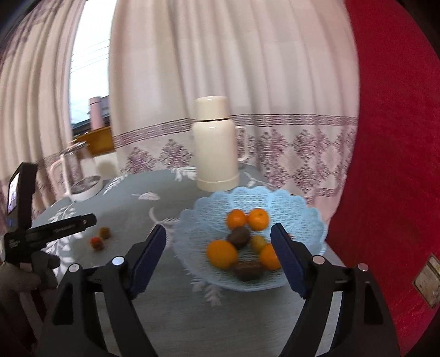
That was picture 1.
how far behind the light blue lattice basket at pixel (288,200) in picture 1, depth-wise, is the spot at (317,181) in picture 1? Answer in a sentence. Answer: The extra depth of the spot at (317,181) in picture 1 over the light blue lattice basket at pixel (288,200) in picture 1 is 49.0 centimeters.
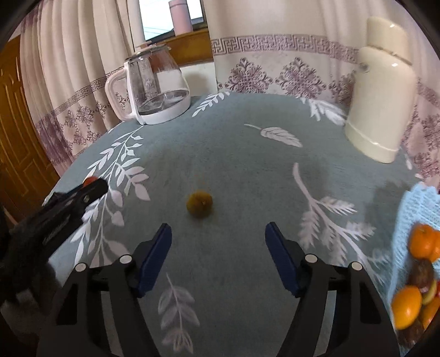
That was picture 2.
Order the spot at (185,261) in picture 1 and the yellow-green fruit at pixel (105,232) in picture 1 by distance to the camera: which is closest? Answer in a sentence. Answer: Comparing the spot at (185,261) in picture 1 and the yellow-green fruit at pixel (105,232) in picture 1, the smaller distance from the camera belongs to the spot at (185,261) in picture 1.
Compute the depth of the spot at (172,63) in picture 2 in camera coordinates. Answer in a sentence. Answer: The distance between the lens and the spot at (172,63) in picture 2 is 31.8 centimeters.
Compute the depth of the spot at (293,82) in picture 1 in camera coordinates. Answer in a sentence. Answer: The spot at (293,82) in picture 1 sits 60.5 centimeters from the camera.
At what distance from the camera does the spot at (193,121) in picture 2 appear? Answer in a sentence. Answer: Seen from the camera, the spot at (193,121) in picture 2 lies at a depth of 33.7 centimeters.
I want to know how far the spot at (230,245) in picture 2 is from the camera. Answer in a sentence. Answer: The camera sees the spot at (230,245) in picture 2 at a depth of 15.0 centimeters.
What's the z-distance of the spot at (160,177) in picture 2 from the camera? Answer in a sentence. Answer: The spot at (160,177) in picture 2 appears at a camera distance of 23.0 centimeters.
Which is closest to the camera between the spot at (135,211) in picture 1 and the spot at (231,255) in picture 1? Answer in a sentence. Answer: Between the spot at (135,211) in picture 1 and the spot at (231,255) in picture 1, the one that comes first in depth is the spot at (231,255) in picture 1.
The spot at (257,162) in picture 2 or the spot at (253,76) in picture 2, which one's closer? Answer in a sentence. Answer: The spot at (253,76) in picture 2 and the spot at (257,162) in picture 2 differ in depth, and the closer of them is the spot at (257,162) in picture 2.
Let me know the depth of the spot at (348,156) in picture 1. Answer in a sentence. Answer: From the lens, the spot at (348,156) in picture 1 is about 80.2 centimeters away.
